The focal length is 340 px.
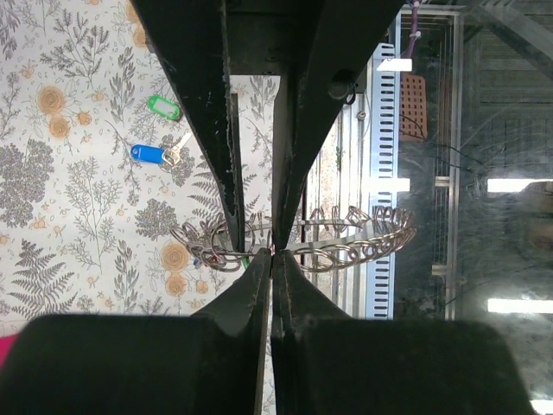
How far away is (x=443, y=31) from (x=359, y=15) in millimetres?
506

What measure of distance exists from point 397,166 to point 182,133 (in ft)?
1.021

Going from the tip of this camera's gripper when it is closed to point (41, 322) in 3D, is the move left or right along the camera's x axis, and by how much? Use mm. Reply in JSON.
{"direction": "left", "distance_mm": 20}

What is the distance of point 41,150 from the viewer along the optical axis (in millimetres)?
479

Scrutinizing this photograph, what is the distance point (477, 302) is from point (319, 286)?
23.0cm

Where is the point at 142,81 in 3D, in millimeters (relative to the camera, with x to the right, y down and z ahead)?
(-196, -187, 479)

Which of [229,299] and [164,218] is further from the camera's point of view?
[164,218]

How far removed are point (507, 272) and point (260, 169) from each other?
15.19 inches

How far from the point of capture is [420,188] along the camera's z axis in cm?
47.9

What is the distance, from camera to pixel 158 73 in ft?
1.569

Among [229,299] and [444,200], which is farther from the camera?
[444,200]

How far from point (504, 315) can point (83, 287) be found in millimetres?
610

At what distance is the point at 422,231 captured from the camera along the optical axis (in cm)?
47.9

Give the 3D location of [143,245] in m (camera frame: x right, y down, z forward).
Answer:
(-0.194, 0.048, 0.480)

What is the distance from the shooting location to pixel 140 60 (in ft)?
1.570

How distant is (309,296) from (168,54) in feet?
0.233

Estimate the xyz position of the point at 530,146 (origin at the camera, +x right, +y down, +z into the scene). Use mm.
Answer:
(364, -95, 479)

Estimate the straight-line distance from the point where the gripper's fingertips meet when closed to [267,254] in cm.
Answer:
1.9

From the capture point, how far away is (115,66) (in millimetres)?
478

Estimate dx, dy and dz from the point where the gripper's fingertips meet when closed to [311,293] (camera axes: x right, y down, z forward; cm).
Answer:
(1.3, 0.3, -5.9)

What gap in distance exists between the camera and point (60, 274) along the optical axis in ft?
1.578

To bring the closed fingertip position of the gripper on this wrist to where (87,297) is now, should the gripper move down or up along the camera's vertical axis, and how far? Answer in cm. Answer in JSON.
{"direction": "down", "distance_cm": 10.5}

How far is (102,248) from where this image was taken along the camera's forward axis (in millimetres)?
481

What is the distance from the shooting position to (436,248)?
479mm

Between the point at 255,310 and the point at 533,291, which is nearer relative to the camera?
the point at 255,310
